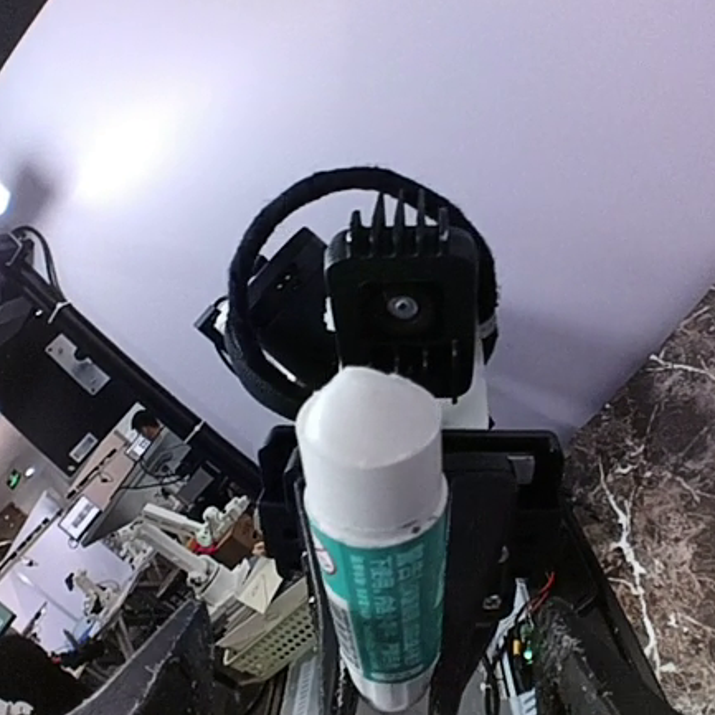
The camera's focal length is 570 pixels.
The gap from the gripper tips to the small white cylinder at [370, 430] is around 4 centimeters.
